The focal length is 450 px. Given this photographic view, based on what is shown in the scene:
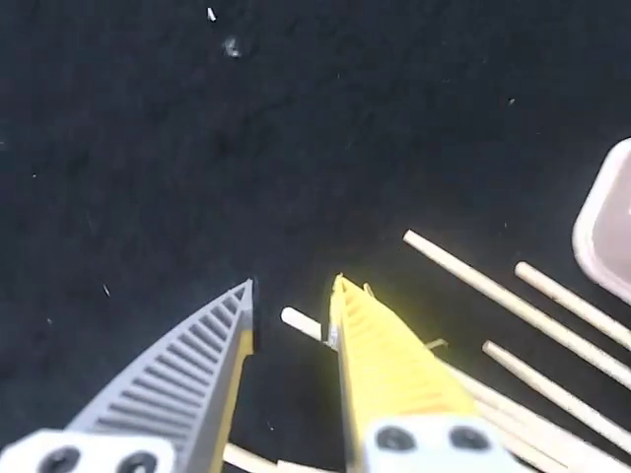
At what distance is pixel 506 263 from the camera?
0.626 feet

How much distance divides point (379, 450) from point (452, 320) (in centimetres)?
12.0

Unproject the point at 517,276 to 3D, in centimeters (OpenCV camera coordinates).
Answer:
(8.9, 1.9, 19.0)

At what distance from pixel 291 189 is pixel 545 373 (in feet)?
0.416

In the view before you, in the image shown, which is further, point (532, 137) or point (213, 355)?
point (532, 137)

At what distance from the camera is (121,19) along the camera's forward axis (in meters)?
0.211

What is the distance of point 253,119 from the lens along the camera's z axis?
0.201 meters

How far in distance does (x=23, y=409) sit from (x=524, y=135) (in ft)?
0.772

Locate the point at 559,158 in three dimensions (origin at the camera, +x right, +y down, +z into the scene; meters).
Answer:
(0.117, -0.033, 0.207)

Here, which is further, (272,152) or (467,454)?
(272,152)

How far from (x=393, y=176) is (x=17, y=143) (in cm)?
16.2

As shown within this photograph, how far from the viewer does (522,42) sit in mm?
224

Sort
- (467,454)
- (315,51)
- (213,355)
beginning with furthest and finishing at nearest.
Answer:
(315,51) > (213,355) > (467,454)

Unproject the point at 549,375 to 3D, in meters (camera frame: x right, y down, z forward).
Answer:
(0.097, 0.058, 0.179)

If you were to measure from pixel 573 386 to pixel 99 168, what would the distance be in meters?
0.213

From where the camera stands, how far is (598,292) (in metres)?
0.191

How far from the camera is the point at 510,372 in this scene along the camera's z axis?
0.584 feet

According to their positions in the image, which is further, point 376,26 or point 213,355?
point 376,26

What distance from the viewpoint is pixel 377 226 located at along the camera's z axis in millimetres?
191

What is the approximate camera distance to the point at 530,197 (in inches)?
7.89

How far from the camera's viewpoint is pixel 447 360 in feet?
0.582

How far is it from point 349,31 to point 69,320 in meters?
0.178

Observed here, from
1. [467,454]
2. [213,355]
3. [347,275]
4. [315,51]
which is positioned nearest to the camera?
[467,454]
